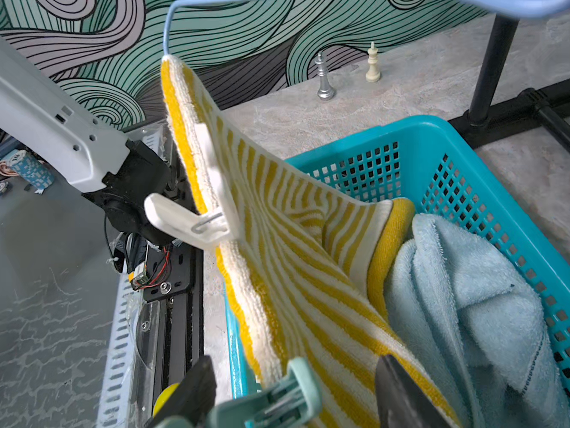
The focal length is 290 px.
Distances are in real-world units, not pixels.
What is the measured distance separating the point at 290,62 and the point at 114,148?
412mm

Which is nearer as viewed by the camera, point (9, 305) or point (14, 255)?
point (9, 305)

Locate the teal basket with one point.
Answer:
(448, 162)

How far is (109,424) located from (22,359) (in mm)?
185

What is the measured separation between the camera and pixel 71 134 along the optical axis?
287 mm

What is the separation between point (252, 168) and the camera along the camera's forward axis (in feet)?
0.609

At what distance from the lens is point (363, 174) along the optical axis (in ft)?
1.150

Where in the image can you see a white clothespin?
[180,220]

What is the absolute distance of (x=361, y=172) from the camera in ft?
1.146

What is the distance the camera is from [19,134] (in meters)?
0.276

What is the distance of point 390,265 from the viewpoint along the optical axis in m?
0.249

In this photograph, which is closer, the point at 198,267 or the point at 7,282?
the point at 198,267

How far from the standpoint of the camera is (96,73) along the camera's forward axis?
552mm

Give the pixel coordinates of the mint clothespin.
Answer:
(260, 412)

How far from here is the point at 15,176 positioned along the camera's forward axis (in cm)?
64.6

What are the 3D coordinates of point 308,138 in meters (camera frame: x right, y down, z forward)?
(0.041, -0.121, 0.495)

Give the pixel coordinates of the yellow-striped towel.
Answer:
(293,273)

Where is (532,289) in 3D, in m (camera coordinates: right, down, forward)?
(0.183, 0.052, 0.212)

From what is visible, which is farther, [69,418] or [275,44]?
[275,44]

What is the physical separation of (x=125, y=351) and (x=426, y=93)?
579 mm

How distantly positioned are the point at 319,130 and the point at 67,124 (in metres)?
0.353
